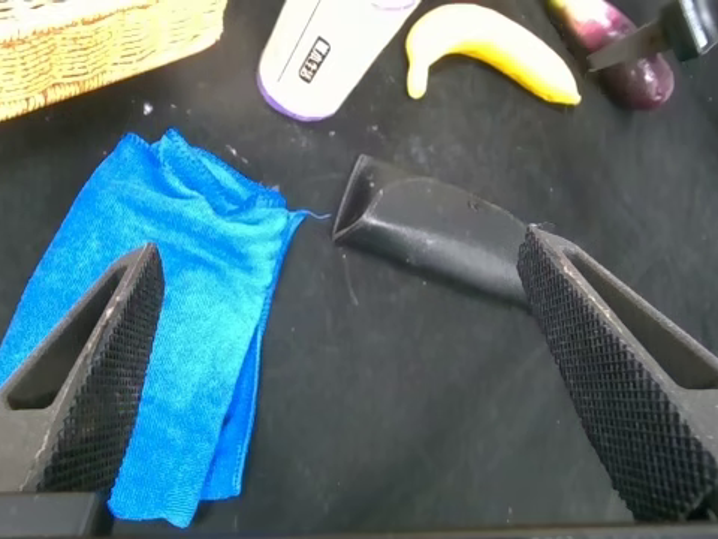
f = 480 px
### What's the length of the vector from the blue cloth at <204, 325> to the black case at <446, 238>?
16.3 cm

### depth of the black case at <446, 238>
31.8 cm

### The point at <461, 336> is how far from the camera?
34.7 cm

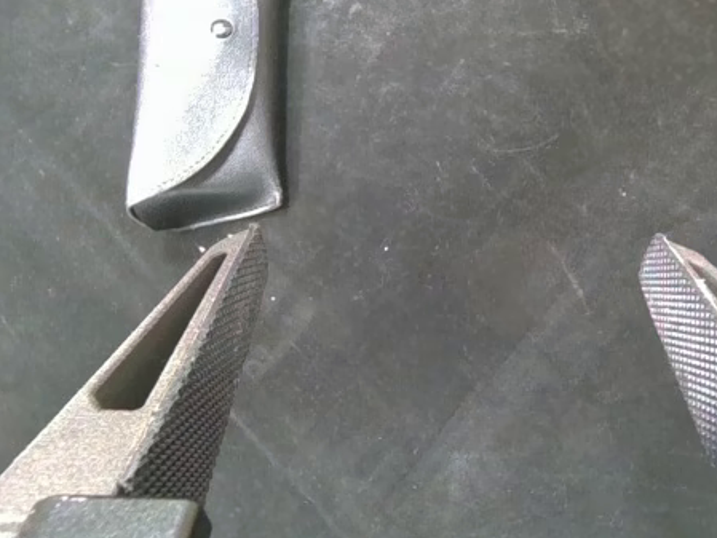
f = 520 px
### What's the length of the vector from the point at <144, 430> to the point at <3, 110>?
33.2 cm

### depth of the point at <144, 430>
8.4 cm

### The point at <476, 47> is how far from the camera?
24.2 cm

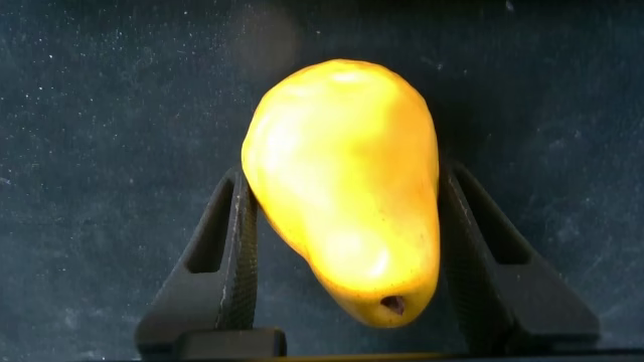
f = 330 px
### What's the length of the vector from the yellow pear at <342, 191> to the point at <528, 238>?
12.3 cm

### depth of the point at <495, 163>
14.1 cm

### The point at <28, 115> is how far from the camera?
13.7 cm

